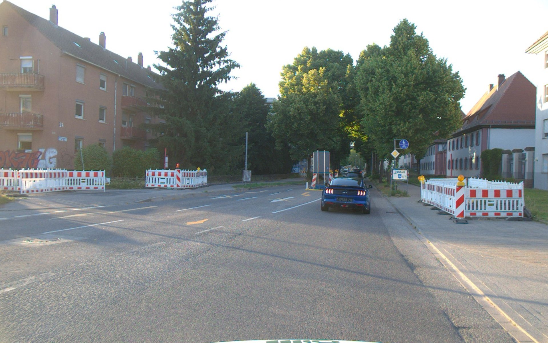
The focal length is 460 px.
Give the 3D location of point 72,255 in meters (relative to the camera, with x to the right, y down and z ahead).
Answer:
(-3.50, 1.40, 7.82)

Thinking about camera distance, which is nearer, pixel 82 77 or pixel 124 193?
pixel 124 193

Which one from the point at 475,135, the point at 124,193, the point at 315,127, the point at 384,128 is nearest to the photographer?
the point at 124,193

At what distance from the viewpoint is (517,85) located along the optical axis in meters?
59.1

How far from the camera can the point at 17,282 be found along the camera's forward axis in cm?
602

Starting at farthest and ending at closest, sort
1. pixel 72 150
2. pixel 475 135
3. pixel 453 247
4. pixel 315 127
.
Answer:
pixel 475 135
pixel 315 127
pixel 72 150
pixel 453 247

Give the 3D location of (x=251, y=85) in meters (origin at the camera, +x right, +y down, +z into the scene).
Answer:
(-3.89, -11.53, 67.22)

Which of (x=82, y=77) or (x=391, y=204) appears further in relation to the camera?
(x=82, y=77)

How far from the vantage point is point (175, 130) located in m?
41.0

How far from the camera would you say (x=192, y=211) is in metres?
15.7

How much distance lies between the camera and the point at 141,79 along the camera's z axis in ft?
161

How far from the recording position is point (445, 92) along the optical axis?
29.1m

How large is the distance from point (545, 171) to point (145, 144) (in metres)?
37.7

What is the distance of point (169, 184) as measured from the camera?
89.5 feet

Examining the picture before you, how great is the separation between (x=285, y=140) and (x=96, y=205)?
49.3m

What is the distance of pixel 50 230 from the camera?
35.3ft

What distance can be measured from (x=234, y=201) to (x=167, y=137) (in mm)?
21224

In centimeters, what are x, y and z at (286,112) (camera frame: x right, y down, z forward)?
(91, -600, 5179)

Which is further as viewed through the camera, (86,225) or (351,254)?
(86,225)

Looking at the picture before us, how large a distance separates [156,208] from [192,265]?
32.2 feet

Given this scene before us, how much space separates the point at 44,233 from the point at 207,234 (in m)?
3.54

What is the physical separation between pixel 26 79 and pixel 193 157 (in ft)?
47.0

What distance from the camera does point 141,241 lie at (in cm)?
947
